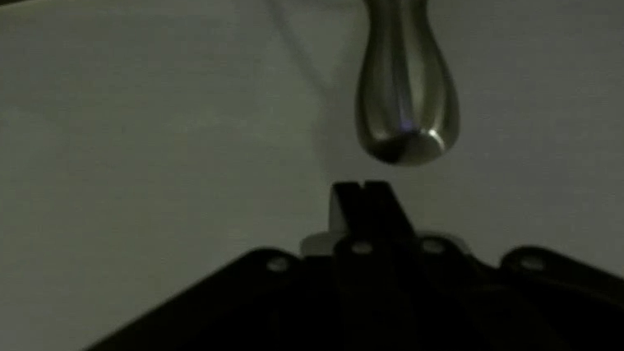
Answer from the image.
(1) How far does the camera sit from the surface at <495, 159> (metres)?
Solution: 0.297
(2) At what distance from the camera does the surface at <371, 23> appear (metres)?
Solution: 0.181
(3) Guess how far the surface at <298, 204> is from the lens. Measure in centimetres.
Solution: 31.1
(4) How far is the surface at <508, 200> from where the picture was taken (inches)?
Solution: 11.6
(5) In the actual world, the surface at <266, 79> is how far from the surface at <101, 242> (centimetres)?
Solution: 12.9
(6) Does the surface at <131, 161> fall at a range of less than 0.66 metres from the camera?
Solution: yes
